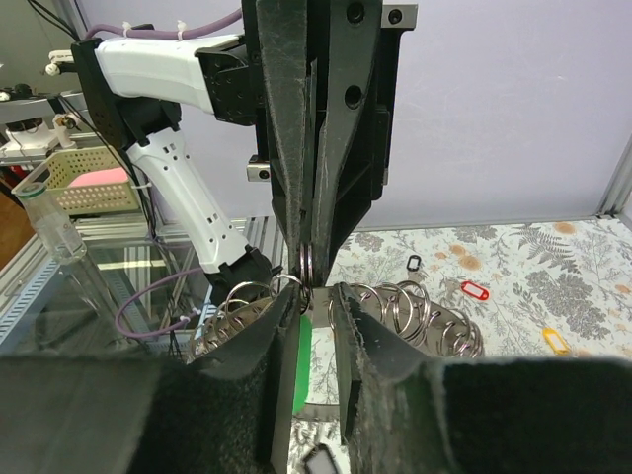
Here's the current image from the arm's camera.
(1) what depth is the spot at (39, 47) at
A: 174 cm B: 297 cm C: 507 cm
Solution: A
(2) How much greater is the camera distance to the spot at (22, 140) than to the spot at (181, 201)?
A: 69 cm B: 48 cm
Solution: A
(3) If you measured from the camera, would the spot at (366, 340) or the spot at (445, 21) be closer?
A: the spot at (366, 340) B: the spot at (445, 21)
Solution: A
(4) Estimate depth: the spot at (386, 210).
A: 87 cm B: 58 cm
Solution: A
